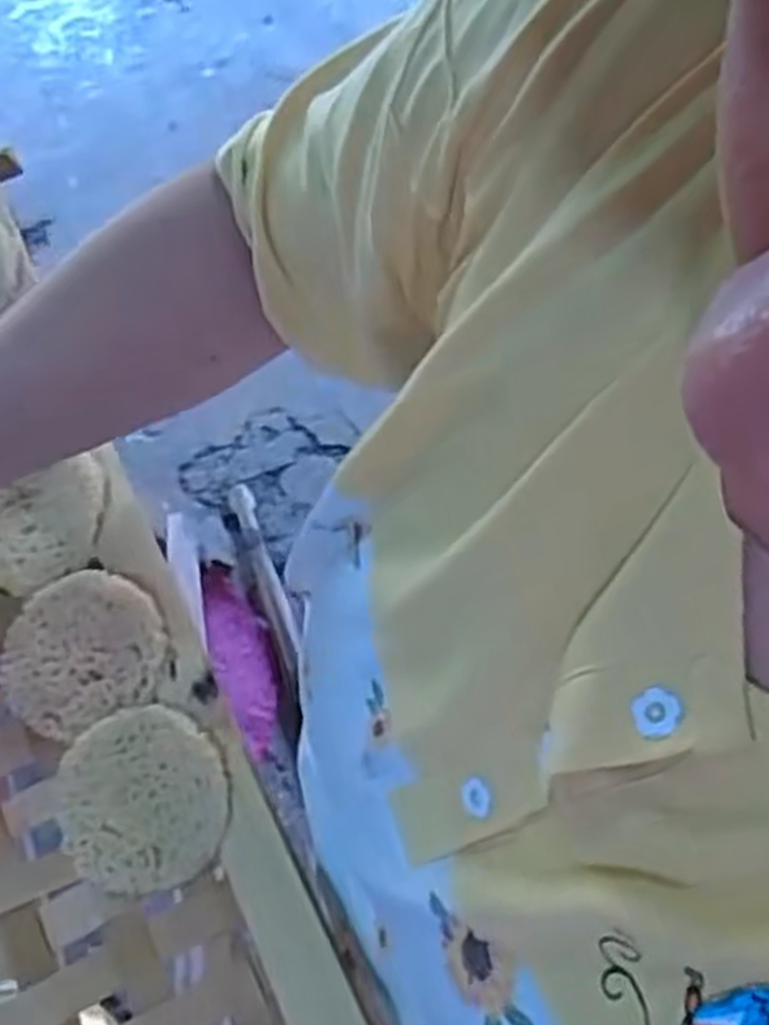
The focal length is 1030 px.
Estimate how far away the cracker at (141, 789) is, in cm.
45.8
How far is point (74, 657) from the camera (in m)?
0.481
